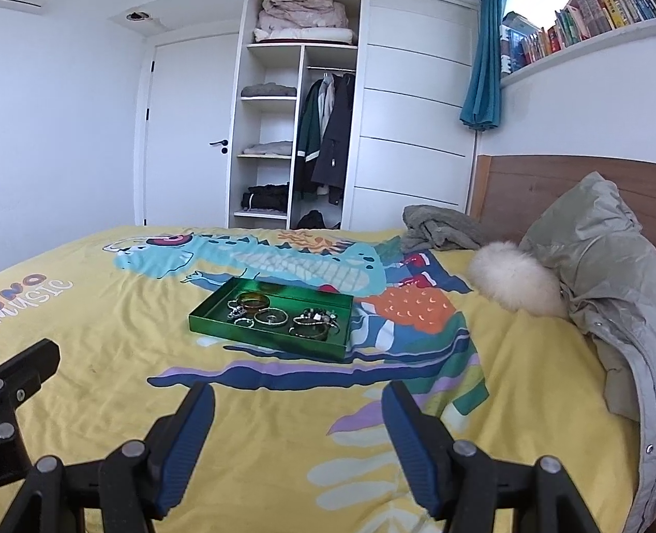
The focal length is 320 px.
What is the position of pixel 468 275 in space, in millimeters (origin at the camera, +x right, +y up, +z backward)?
(345, -14, -727)

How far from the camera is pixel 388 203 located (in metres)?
1.80

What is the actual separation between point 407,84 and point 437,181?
0.60 m

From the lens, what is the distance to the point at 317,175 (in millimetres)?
1807

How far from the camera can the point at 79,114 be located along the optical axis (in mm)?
1570

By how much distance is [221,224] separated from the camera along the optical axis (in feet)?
8.12

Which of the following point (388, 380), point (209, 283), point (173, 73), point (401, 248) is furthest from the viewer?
point (173, 73)

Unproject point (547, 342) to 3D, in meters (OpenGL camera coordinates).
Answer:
(0.349, -0.107, -0.402)

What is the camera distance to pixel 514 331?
442 millimetres

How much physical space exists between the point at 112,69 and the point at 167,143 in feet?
2.88

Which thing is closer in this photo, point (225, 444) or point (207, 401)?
point (207, 401)

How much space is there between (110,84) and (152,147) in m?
0.73

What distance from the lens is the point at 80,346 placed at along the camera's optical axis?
0.44 metres

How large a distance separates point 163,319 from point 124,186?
2.36m

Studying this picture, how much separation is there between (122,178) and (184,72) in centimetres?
104.9

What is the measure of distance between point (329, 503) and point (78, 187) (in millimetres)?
2484

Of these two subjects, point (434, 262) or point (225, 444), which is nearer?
point (225, 444)

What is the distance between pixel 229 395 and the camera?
1.352ft

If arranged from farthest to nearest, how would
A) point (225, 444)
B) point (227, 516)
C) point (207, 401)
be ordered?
point (225, 444) > point (227, 516) > point (207, 401)

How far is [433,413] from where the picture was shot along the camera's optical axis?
1.289 ft

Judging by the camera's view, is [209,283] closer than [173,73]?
Yes

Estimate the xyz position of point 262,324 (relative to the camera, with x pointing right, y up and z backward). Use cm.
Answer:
(-13.0, -11.5, -61.3)

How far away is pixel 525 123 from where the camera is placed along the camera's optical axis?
3.595ft
